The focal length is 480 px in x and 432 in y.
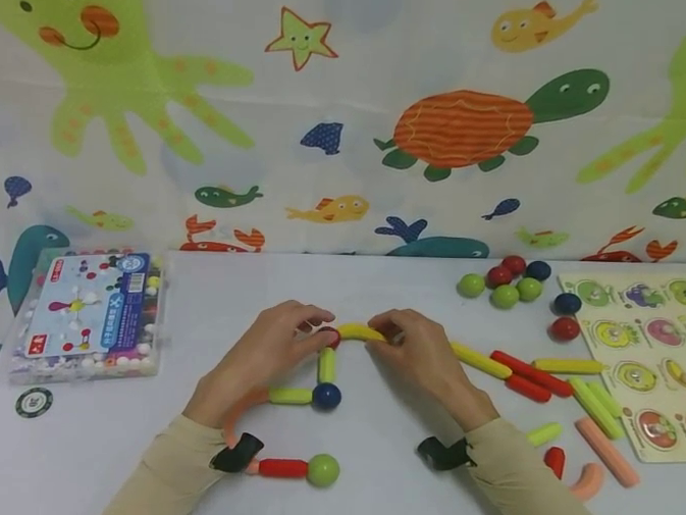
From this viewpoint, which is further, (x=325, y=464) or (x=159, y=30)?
(x=325, y=464)

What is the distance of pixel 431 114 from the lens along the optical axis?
523 mm

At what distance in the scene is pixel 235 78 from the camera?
47.0cm

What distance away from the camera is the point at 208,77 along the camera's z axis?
469 millimetres

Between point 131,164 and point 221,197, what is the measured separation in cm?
11.3

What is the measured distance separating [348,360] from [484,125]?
1.135 ft

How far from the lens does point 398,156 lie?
1.896ft

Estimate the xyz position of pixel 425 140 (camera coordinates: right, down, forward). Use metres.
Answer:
(0.091, -0.145, 0.551)

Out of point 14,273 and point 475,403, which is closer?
point 475,403

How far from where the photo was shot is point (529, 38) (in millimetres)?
456

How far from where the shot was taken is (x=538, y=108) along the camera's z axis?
52.3 cm

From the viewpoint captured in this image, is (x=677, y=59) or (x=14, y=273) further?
(x=14, y=273)

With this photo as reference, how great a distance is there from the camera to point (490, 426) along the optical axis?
18.47 inches

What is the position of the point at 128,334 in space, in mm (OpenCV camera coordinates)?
(-260, 104, 558)

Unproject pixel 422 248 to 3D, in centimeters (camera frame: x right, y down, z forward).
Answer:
(11.9, -1.4, 73.4)

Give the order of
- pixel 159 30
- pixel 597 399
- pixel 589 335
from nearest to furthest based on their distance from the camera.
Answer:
pixel 159 30
pixel 597 399
pixel 589 335

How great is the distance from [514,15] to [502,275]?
0.379 m

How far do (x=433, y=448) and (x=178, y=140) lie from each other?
1.555 feet

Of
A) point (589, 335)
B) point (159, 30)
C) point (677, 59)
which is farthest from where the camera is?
point (589, 335)

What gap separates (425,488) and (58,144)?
0.592m

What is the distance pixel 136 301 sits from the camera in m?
0.590

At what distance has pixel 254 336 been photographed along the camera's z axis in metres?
0.482

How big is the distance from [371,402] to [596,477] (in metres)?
0.262
